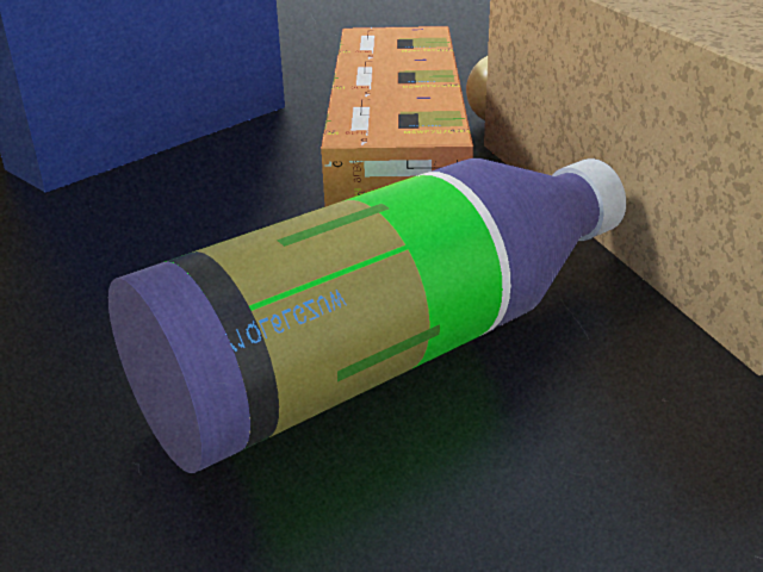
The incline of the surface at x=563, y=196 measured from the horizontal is 46 degrees.
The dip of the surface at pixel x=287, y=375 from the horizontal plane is 82 degrees.
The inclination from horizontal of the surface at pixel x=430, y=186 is 1 degree.
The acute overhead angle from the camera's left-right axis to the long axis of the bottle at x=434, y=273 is 37 degrees.
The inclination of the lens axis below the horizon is 32 degrees.
